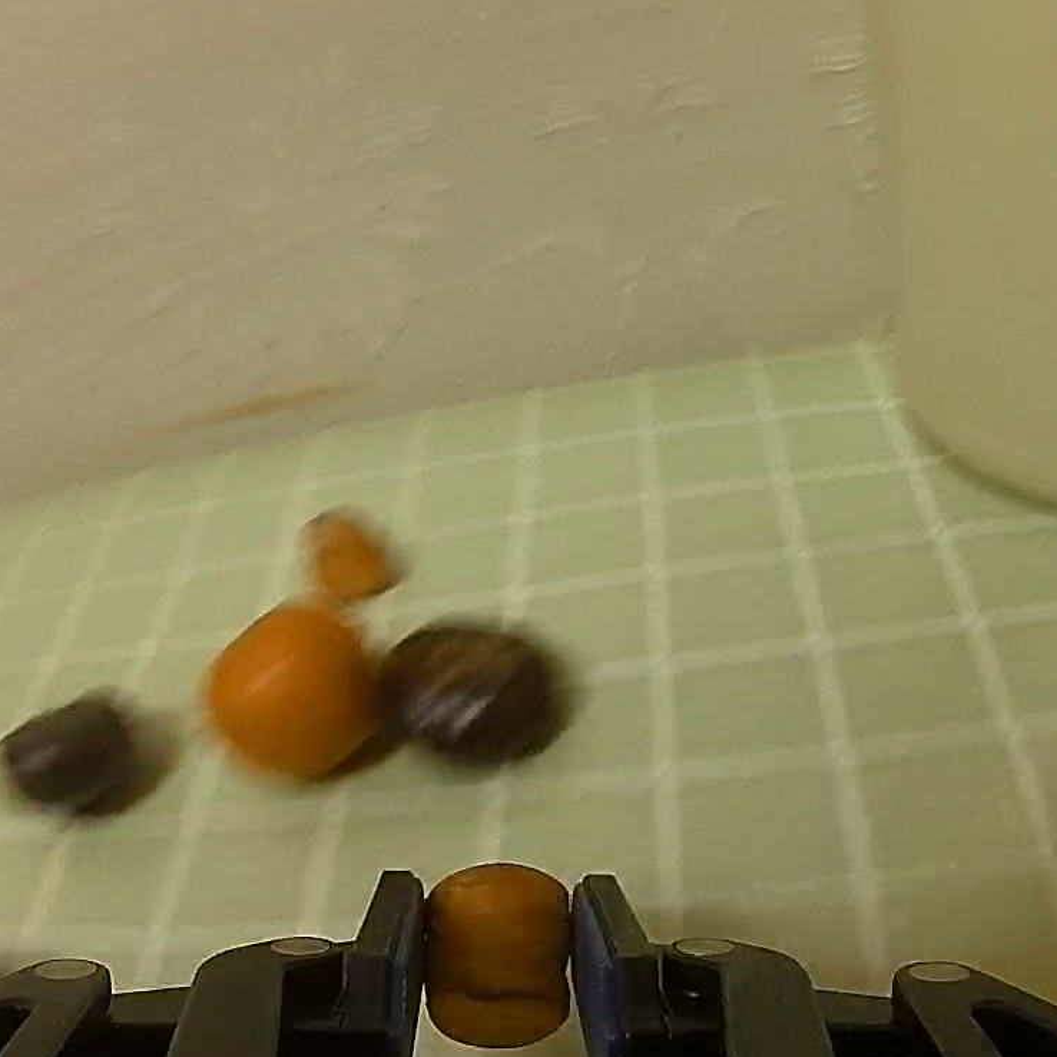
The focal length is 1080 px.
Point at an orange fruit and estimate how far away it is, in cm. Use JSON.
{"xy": [288, 691], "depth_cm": 22.7}
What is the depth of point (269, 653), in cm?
22.9
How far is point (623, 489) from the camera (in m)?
0.303
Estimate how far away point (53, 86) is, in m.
0.313
